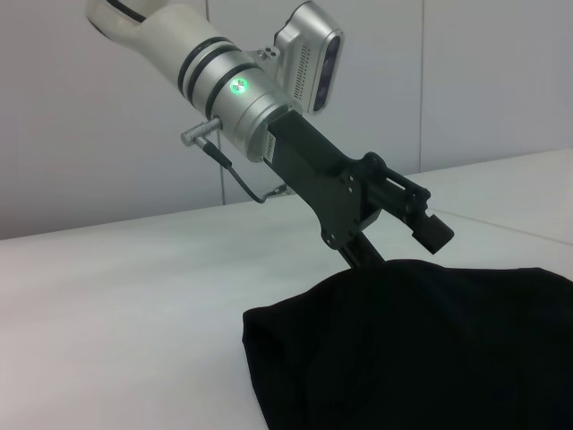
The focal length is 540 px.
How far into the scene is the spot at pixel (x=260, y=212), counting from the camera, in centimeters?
Roughly 76.0 centimeters.
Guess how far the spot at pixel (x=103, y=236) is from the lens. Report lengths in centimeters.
Roughly 67.9 centimeters.
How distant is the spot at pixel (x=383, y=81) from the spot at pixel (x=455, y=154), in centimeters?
It comes to 22.3 centimeters.
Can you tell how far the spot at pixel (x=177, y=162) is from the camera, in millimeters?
792 millimeters.
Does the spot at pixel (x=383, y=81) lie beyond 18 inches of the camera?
yes
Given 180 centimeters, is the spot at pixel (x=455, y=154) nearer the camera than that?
yes
